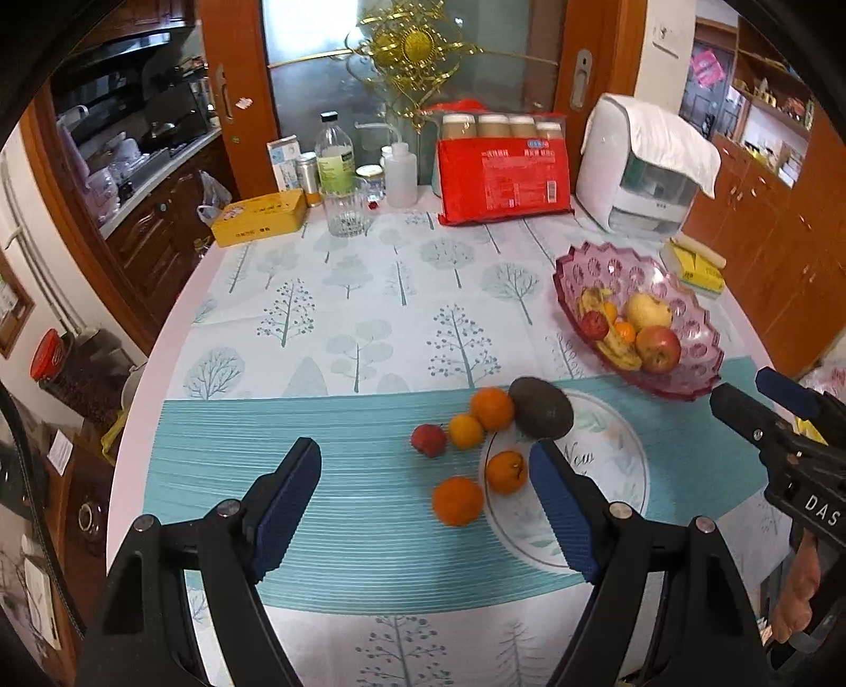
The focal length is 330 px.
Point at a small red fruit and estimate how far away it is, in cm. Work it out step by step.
Location: (428, 439)
Opposite edges: (413, 430), (445, 448)
Size in the image = sqrt((445 - 413)**2 + (448 - 430)**2) = 37 px
True size ~ 3.5 cm
Depth = focal length * true size / size in the image = 330 * 3.5 / 37 = 31.2 cm
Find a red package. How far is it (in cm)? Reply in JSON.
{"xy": [502, 177], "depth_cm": 48.7}
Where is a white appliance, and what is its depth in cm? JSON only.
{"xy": [640, 169], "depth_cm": 43.1}
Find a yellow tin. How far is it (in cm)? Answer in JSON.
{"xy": [259, 217], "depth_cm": 50.8}
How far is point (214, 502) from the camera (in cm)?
27.0
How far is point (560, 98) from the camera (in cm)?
48.3
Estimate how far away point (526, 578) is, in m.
0.237
